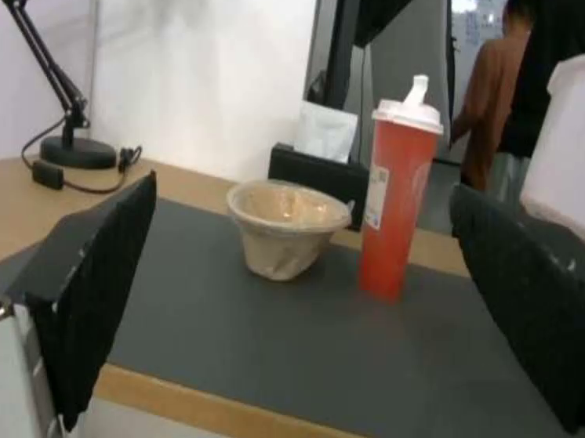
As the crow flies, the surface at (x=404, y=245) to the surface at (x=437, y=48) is 148 cm.
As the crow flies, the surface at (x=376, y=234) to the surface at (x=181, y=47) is 64 cm.
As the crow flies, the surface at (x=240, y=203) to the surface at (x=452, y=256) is 46 cm.
